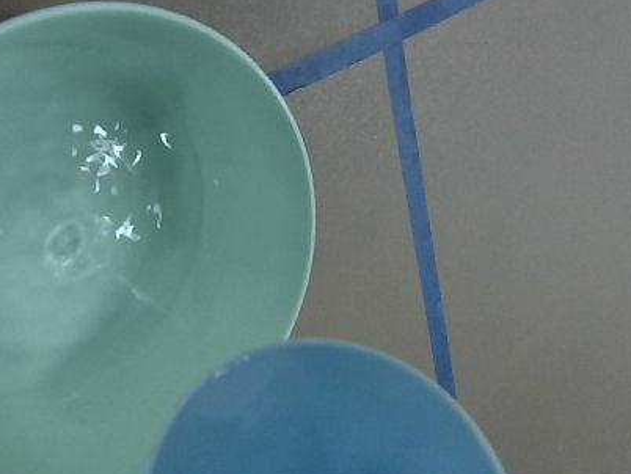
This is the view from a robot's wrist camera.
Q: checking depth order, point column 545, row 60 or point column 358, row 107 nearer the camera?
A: Point column 358, row 107
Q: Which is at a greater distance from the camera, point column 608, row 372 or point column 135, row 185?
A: Point column 608, row 372
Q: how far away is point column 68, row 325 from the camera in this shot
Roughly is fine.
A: 20cm
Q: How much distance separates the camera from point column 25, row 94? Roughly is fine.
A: 18cm
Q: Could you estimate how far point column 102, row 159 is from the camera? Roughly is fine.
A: 20cm
